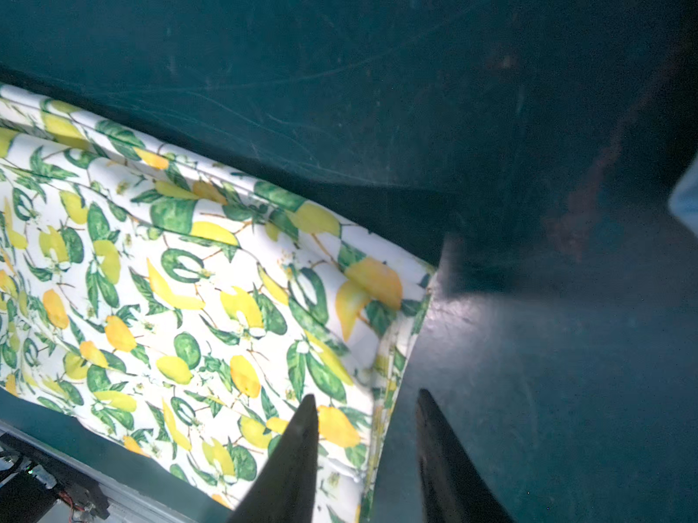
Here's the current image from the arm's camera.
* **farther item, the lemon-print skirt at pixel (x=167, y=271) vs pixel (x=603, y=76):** The lemon-print skirt at pixel (x=167, y=271)
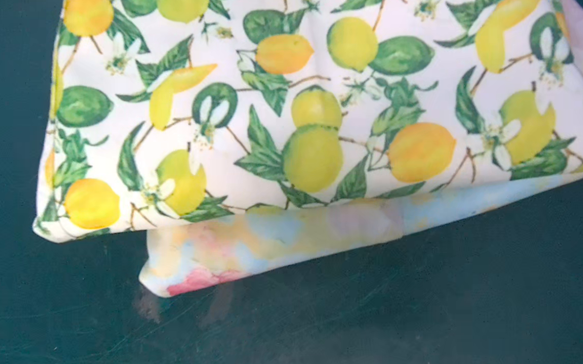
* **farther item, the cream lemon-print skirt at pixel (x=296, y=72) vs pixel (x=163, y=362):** Pixel (x=163, y=362)
